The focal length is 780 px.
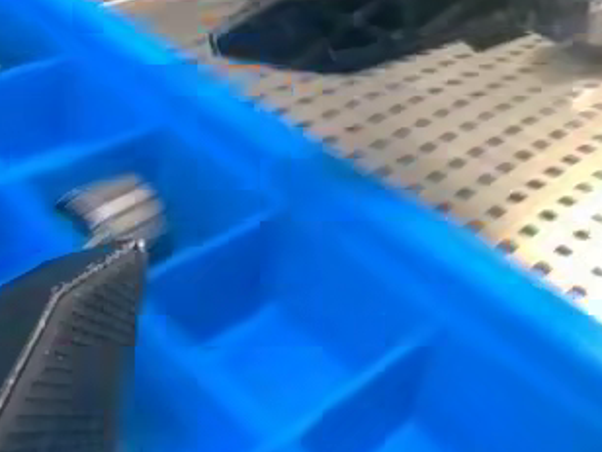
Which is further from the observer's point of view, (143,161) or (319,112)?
(319,112)

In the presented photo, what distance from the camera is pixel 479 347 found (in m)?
0.184

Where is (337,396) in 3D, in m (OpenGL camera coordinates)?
(0.008, -0.038, -0.172)

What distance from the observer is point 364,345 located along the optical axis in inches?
8.27

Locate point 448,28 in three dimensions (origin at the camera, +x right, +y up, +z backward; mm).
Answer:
(35, 46, -176)

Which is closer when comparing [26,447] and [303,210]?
[26,447]

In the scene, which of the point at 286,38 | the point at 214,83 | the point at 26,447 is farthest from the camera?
the point at 214,83

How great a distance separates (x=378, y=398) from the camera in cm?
18.4

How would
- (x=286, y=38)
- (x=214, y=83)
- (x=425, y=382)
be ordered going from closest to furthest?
(x=286, y=38) → (x=425, y=382) → (x=214, y=83)

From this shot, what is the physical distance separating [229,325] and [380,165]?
0.115 meters

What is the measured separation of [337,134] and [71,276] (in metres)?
0.247

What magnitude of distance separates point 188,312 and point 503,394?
84 mm

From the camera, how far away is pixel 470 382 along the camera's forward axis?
187 millimetres

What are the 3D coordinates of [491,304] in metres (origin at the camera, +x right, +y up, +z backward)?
(0.045, -0.018, -0.180)

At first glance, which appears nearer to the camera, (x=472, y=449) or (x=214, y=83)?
(x=472, y=449)

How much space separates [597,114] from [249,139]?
21.5 cm

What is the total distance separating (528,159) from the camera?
0.324 m

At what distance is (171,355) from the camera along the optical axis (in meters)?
0.180

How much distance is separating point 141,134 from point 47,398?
7.04 inches

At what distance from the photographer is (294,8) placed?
0.162 m

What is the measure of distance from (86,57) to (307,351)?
132 millimetres

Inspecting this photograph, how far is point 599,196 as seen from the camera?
30.6 centimetres

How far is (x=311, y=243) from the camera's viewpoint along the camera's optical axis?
215mm
